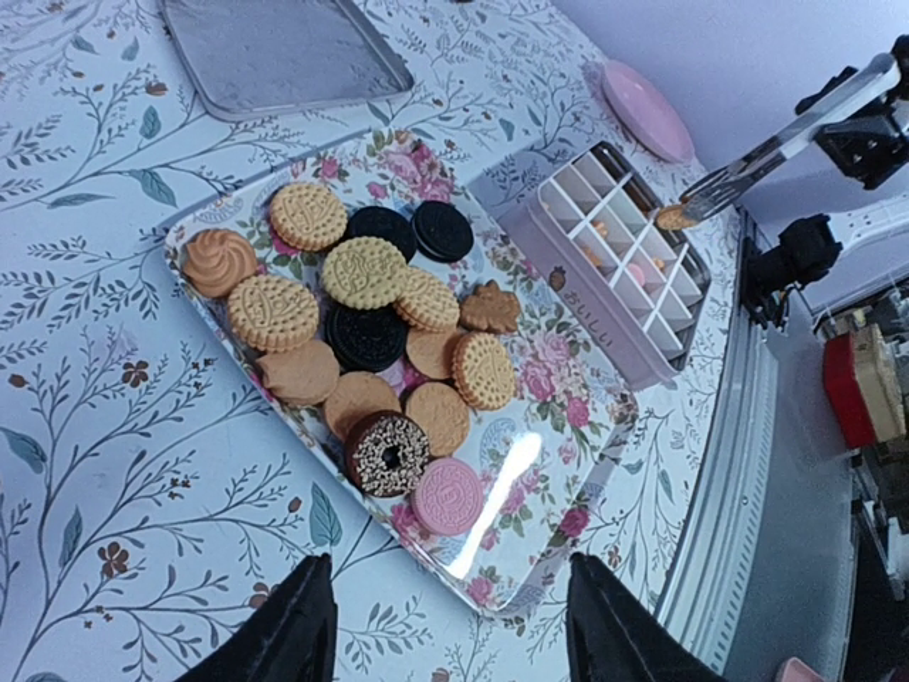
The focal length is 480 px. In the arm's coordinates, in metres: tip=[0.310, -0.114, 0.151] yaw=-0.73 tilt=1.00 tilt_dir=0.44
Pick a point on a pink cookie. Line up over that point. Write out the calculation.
Pink cookie: at (446, 500)
Spot straight below the gripper: (294, 554)
Gap right in the image ≈ 0.081 m
Gap up in the image ≈ 0.034 m
Image right, in the arm's axes = (cos(yaw), sin(yaw)) = (cos(-0.73), sin(-0.73)) = (0.745, -0.667)
Image up, in the arm's axes = (-sin(yaw), cos(yaw)) = (0.667, 0.745)
Move = gap right · image right + gap up · image up = 0.081 · (0.745, -0.667) + 0.034 · (0.667, 0.745) = (0.083, -0.029) m
New position = tip + move = (0.310, -0.114) + (0.083, -0.029) = (0.393, -0.143) m
Distance to move = √(0.083² + (-0.029)²) = 0.088 m
Lined up to begin with (within 0.02 m)? 0.088 ≥ 0.02, so no
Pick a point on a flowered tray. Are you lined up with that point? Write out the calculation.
Flowered tray: at (544, 453)
Spot straight below the gripper: (294, 554)
Gap right in the image ≈ 0.159 m
Gap up in the image ≈ 0.068 m
Image right, in the arm's axes = (cos(yaw), sin(yaw)) = (cos(-0.73), sin(-0.73)) = (0.745, -0.667)
Image up, in the arm's axes = (-sin(yaw), cos(yaw)) = (0.667, 0.745)
Move = gap right · image right + gap up · image up = 0.159 · (0.745, -0.667) + 0.068 · (0.667, 0.745) = (0.164, -0.055) m
New position = tip + move = (0.310, -0.114) + (0.164, -0.055) = (0.474, -0.169) m
Distance to move = √(0.164² + (-0.055)²) = 0.173 m
Lined up (within 0.02 m)? 0.173 ≥ 0.02, so no
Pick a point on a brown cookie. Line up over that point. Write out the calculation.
Brown cookie: at (490, 309)
Spot straight below the gripper: (294, 554)
Gap right in the image ≈ 0.110 m
Gap up in the image ≈ 0.157 m
Image right, in the arm's axes = (cos(yaw), sin(yaw)) = (cos(-0.73), sin(-0.73)) = (0.745, -0.667)
Image up, in the arm's axes = (-sin(yaw), cos(yaw)) = (0.667, 0.745)
Move = gap right · image right + gap up · image up = 0.110 · (0.745, -0.667) + 0.157 · (0.667, 0.745) = (0.187, 0.044) m
New position = tip + move = (0.310, -0.114) + (0.187, 0.044) = (0.497, -0.070) m
Distance to move = √(0.187² + 0.044²) = 0.192 m
Lined up to begin with (within 0.02 m)? 0.192 ≥ 0.02, so no
